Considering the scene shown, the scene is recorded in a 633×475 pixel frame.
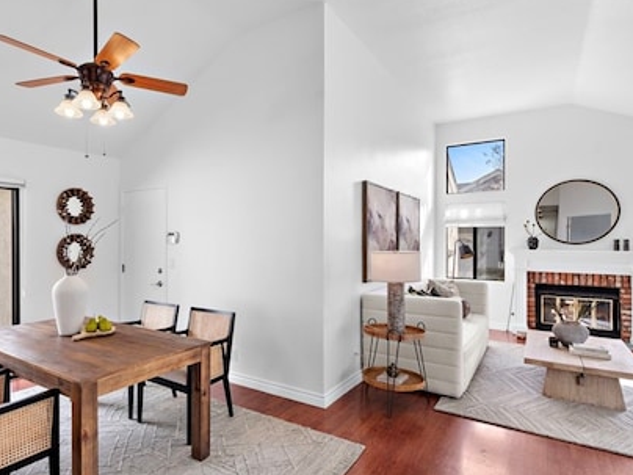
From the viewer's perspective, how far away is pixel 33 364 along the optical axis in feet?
6.16

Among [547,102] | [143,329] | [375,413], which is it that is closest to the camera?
[143,329]

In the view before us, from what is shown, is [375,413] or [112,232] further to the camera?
[112,232]

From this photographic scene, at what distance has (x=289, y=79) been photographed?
3.48 meters

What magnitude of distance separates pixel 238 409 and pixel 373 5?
344cm

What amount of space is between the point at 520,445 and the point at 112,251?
4345 mm

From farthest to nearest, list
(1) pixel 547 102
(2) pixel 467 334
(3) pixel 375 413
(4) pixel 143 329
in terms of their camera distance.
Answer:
(1) pixel 547 102 > (2) pixel 467 334 > (3) pixel 375 413 > (4) pixel 143 329

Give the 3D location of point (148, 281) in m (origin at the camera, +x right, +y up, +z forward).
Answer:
(-1.97, -0.51, 4.38)

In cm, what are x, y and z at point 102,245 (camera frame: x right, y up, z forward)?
(-260, -10, 449)

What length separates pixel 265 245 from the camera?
358cm

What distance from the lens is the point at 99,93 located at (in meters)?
2.14

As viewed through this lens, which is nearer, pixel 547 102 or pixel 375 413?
pixel 375 413

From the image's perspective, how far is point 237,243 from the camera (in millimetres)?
3724

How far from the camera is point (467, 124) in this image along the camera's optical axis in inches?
270

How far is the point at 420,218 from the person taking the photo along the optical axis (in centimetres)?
608

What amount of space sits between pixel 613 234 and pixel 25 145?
724 centimetres

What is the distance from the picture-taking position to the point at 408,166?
558cm

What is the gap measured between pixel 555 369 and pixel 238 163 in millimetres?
3224

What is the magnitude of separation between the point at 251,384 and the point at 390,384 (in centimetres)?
122

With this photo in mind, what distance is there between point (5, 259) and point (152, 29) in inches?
108

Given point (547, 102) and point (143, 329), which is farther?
point (547, 102)

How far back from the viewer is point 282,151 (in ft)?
11.5

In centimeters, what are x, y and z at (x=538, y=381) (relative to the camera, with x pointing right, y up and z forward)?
(199, -134, 419)
